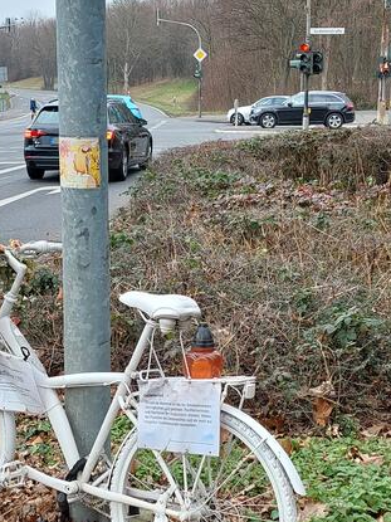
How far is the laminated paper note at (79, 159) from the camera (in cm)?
329.9
